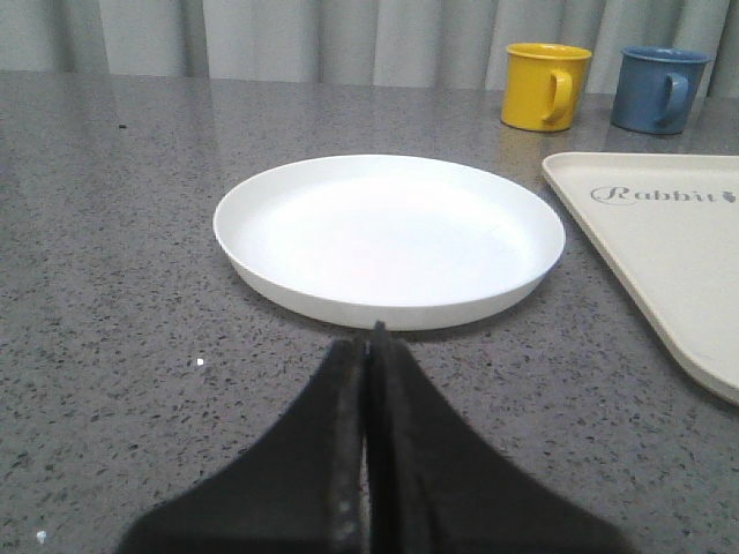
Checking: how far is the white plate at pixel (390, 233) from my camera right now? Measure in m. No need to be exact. Its depth is about 0.33 m.
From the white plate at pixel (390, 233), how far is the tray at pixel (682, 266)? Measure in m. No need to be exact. Best guess: 0.16 m.
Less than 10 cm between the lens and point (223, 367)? nope
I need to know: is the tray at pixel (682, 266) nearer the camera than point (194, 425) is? nope
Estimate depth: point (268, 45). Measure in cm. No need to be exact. Maybe 66 cm.
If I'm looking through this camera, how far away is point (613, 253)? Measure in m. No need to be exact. Close to 0.29 m.
